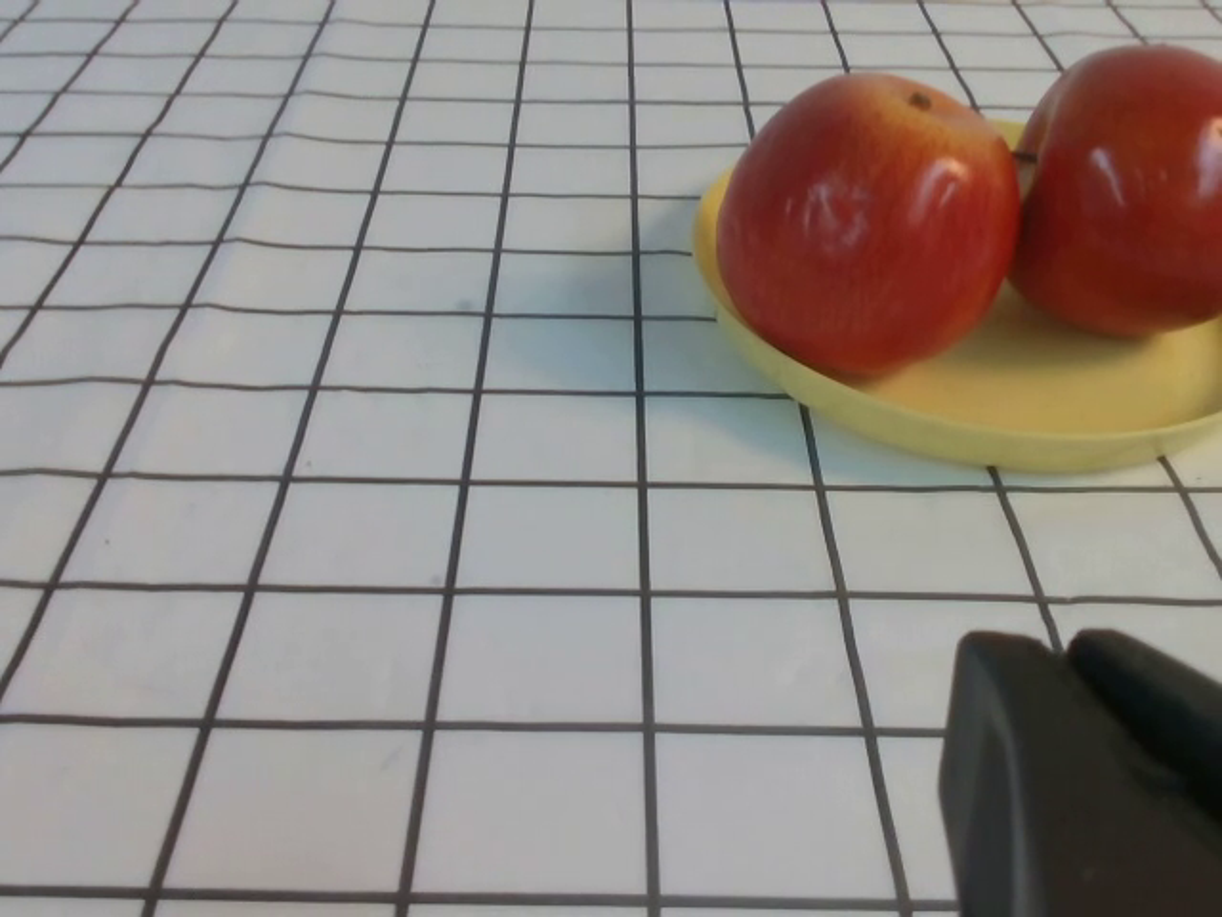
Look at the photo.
The distance between the lens and the apple near [867, 220] is 295 mm.
The breadth of the apple near [867, 220] is about 79 mm.
By my estimate, the yellow plate is 341 mm from the camera.
